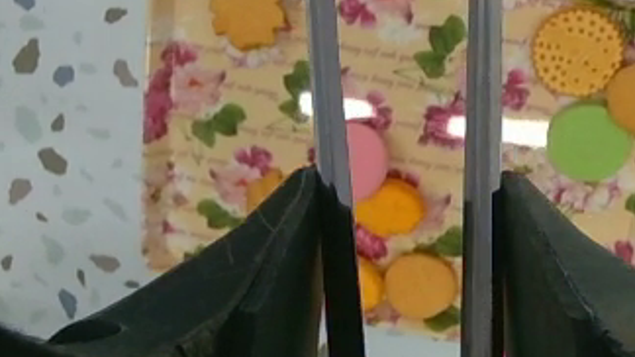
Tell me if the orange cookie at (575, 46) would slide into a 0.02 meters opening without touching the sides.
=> no
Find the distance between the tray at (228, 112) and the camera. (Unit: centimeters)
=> About 45.3 centimeters.
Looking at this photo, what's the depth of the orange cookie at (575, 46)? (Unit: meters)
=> Looks like 0.402 meters.
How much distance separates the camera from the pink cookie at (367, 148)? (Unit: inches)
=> Estimated at 16.8 inches.
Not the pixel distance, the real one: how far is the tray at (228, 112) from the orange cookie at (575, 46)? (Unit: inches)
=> 8.0 inches or so.
